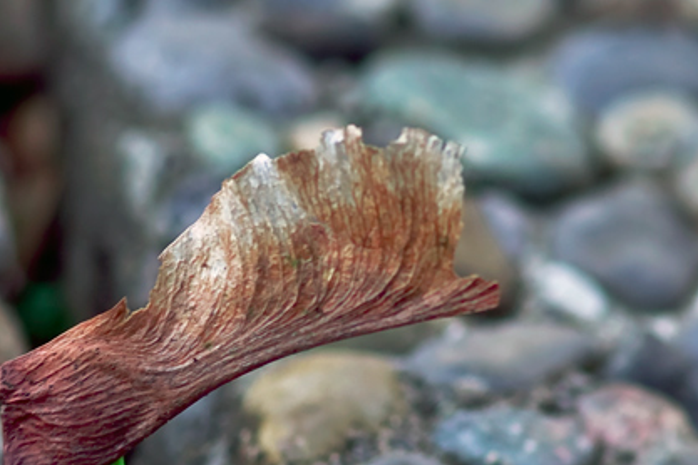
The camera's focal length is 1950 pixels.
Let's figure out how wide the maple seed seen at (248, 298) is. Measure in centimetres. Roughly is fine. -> 1 centimetre.
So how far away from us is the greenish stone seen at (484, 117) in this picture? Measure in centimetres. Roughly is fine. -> 20 centimetres.
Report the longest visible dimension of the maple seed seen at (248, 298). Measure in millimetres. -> 36 millimetres.
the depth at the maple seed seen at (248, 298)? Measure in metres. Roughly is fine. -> 0.13 metres.
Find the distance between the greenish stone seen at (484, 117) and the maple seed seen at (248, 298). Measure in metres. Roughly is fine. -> 0.08 metres.
